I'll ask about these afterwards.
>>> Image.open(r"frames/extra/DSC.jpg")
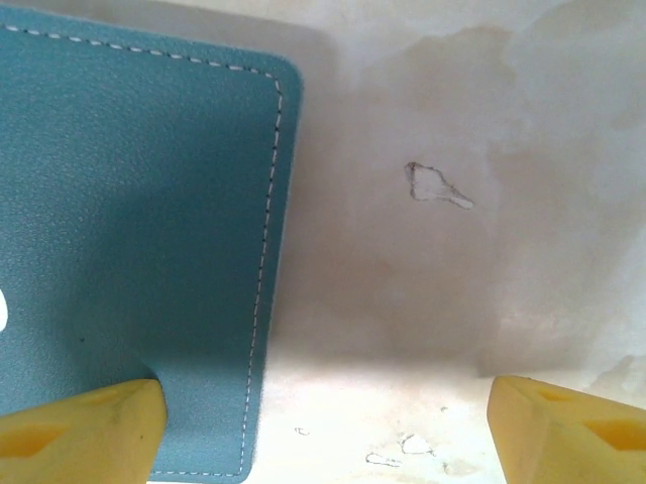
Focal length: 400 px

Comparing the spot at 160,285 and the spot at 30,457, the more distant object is the spot at 160,285.
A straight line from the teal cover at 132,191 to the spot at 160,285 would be 0.020 m long.
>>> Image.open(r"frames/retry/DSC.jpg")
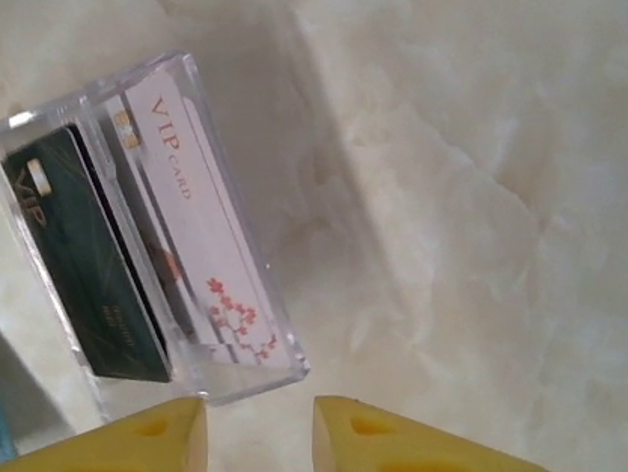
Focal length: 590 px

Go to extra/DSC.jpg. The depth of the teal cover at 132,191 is 0.075 m.
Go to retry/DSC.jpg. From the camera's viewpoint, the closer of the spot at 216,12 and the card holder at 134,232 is the card holder at 134,232.
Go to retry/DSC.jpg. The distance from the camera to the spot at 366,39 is 0.230 m.
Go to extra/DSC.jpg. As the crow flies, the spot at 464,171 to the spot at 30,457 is 0.090 m.
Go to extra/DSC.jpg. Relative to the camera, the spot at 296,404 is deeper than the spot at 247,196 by 0.022 m.
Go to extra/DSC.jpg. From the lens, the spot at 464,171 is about 0.081 m away.
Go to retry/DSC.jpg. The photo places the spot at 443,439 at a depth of 0.078 m.
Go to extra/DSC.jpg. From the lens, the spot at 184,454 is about 0.101 m away.
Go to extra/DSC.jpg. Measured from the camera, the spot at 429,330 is 0.094 m away.
